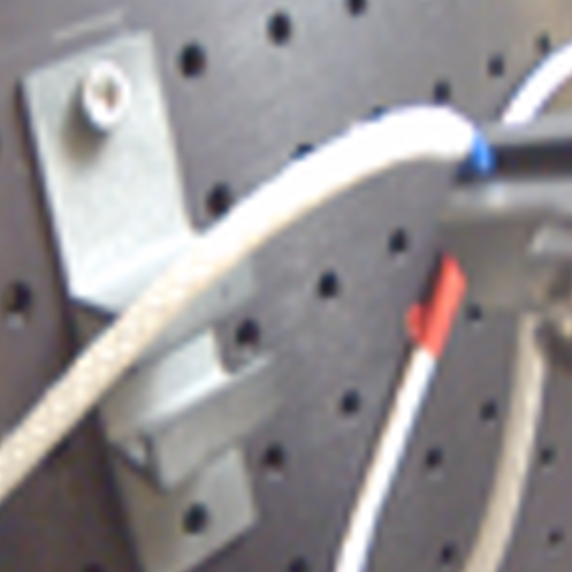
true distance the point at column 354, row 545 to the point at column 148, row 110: 10.0 centimeters.
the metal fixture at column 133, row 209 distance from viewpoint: 16.2 centimeters.
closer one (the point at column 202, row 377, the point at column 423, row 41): The point at column 202, row 377.
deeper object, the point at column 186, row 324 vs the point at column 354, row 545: The point at column 354, row 545.
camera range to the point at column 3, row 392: 15.2 centimeters.
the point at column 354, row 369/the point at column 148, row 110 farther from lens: The point at column 354, row 369.
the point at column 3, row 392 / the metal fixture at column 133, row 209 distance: 3.9 centimeters.
